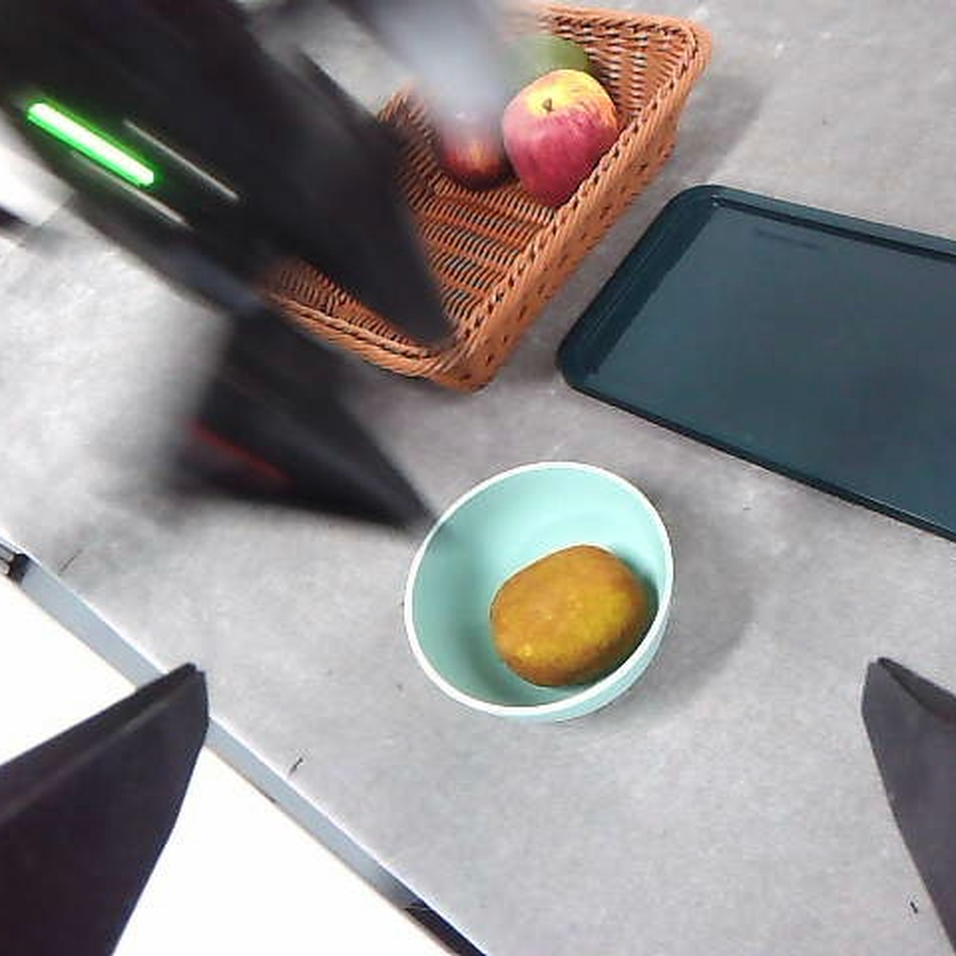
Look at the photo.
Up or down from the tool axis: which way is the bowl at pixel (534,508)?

down

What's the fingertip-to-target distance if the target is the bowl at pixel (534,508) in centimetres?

31

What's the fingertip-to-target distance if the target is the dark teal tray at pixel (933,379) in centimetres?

38

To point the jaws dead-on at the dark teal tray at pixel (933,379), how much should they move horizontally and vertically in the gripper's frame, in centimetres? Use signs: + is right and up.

[19, -4]

